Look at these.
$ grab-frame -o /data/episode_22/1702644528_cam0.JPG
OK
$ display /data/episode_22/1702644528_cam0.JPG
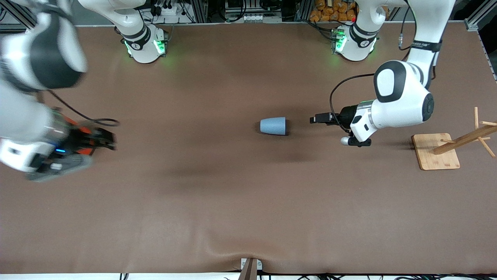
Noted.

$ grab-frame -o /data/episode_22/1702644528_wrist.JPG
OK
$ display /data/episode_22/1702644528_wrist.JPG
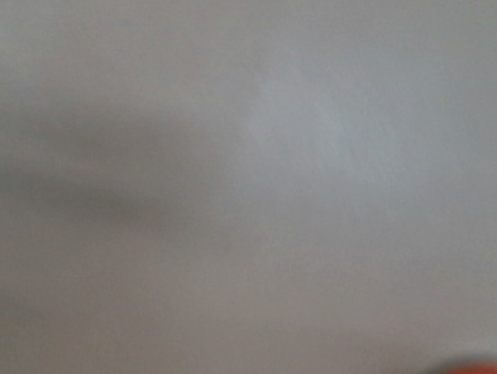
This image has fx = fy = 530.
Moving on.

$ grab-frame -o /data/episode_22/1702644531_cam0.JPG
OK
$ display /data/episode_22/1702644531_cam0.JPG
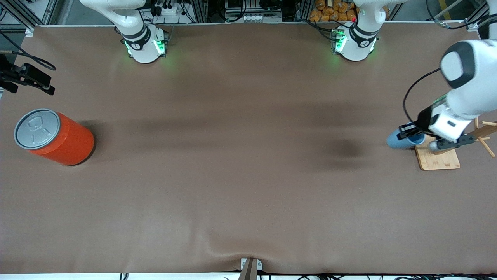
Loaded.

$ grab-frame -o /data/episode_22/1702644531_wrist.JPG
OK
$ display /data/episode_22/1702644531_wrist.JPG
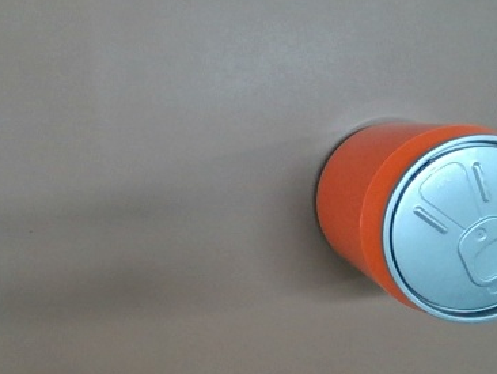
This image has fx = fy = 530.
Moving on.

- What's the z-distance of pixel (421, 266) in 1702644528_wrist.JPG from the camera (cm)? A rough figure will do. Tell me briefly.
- Maybe 54cm.
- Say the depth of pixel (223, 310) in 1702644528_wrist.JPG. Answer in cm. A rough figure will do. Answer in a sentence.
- It's about 53cm away.
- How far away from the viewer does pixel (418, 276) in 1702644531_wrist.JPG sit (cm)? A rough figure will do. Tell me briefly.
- 47cm, roughly.
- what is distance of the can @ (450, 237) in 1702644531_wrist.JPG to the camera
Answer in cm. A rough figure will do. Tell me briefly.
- Around 47cm.
